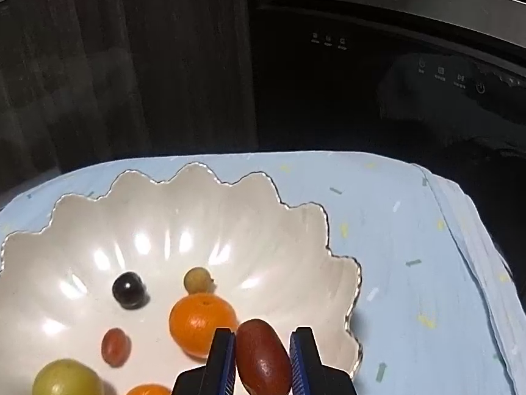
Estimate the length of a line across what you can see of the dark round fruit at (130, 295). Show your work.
Physical size: about 2.9 cm
Opposite edges: (120, 274), (137, 308)
Size in the image = sqrt((137 - 120)^2 + (308 - 274)^2) = 38 px
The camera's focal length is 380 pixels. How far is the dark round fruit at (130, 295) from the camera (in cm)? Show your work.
Distance from the camera = focal length * physical size / size in the image = 380 * 2.9 / 38 = 29.0 cm
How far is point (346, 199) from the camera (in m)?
0.37
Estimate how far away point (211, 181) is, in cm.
31.6
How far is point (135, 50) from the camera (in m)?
0.56
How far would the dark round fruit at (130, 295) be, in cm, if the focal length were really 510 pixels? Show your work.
Distance from the camera = focal length * physical size / size in the image = 510 * 2.9 / 38 = 38.9 cm
